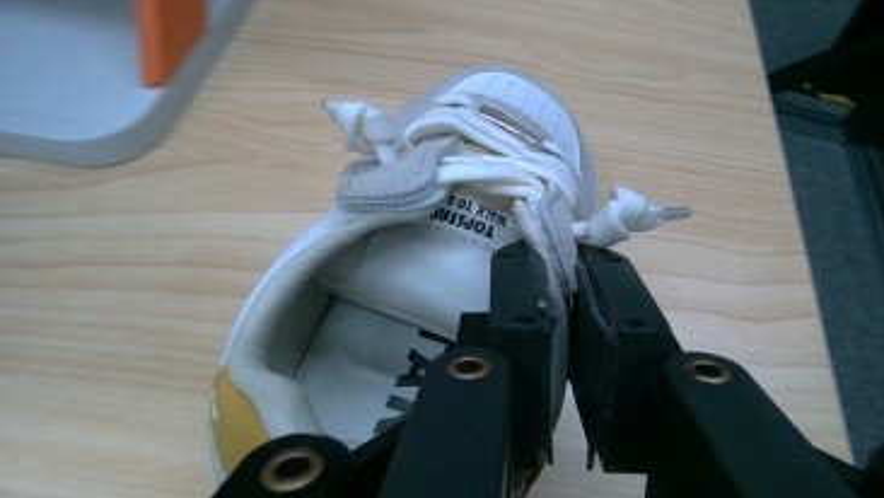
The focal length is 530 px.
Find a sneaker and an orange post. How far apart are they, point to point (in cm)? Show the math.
Sneaker: pixel (467, 182), depth ≈ 10.5 cm
Orange post: pixel (182, 10), depth ≈ 18.8 cm
Offset in the image plane ≈ 13.4 cm
Depth offset = 18.8 - 10.5 = 8.3 cm
Straight-line distance = √(offset in the image plane² + depth offset²) = √(13.4² + 8.3²) = 15.8 cm
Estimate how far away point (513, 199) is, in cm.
10.6
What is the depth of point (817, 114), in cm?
130.5
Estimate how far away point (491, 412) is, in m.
0.06
